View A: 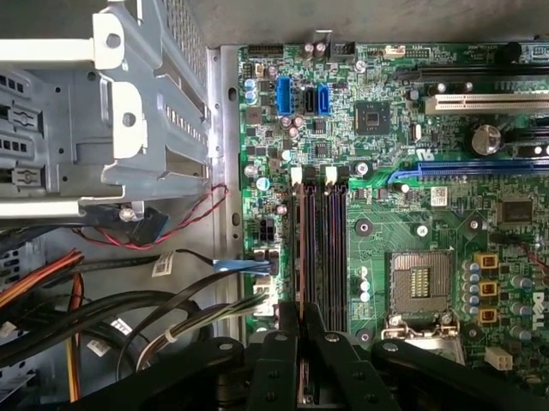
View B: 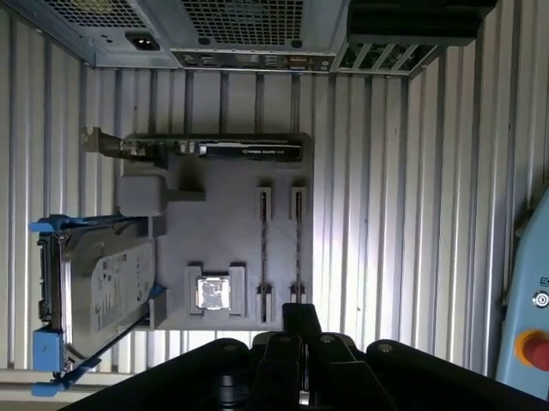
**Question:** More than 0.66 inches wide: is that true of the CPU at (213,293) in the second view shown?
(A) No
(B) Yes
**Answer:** (B) Yes

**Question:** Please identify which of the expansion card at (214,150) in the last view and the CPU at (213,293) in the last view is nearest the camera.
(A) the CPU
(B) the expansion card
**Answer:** (B) the expansion card

